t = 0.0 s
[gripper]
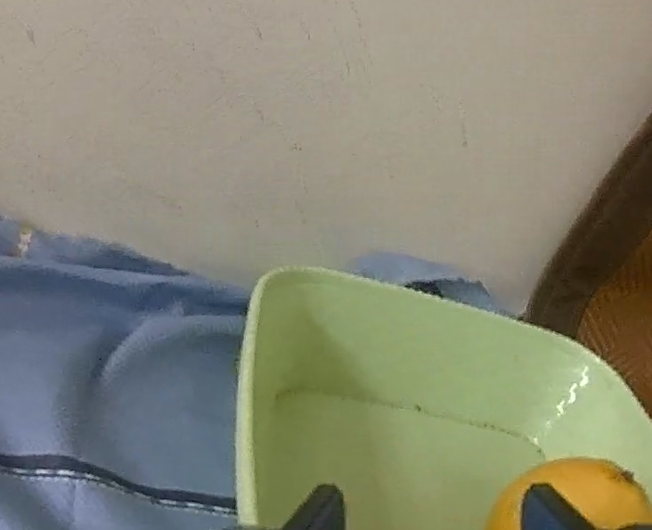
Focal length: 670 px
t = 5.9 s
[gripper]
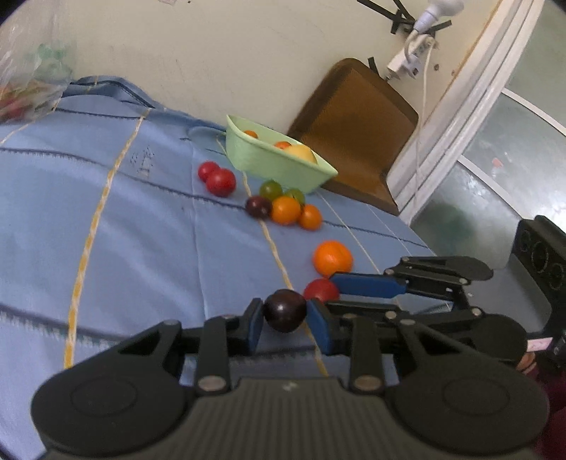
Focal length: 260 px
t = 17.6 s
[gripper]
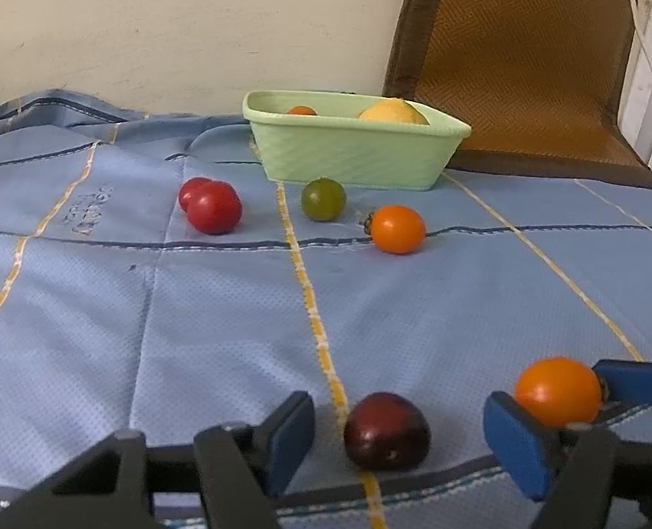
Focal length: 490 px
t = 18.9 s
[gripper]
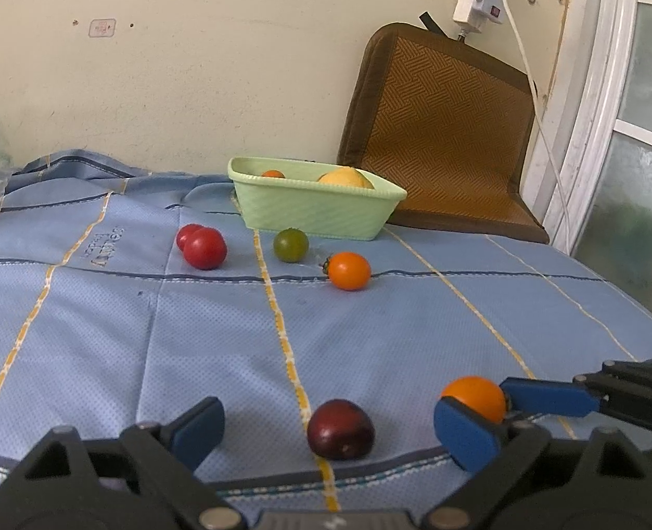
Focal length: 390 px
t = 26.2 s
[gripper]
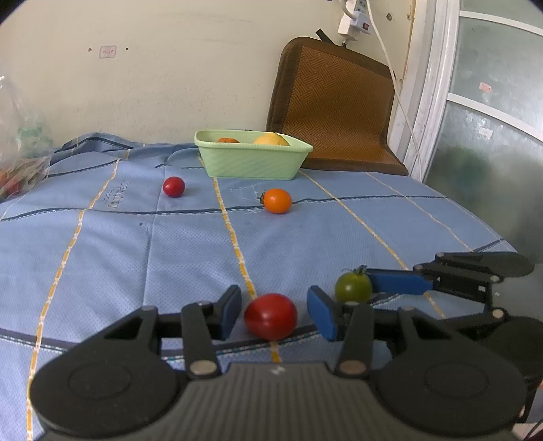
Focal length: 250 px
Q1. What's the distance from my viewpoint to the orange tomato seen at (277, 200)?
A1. About 0.26 meters.

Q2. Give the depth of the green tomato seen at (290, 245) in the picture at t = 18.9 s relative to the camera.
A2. About 0.29 meters.

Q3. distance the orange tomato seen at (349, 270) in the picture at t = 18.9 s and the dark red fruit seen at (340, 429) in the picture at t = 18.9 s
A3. About 0.14 meters.

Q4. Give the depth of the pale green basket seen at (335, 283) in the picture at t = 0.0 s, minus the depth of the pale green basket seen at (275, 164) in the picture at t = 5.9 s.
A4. -0.06 meters.

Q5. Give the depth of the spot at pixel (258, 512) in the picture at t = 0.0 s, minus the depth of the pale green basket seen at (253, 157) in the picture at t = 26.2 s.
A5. -0.17 meters.

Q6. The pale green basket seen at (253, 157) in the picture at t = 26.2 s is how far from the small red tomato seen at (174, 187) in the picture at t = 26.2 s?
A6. About 0.11 meters.

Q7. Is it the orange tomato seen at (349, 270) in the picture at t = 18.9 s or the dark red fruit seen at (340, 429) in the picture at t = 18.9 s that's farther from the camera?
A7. The orange tomato.

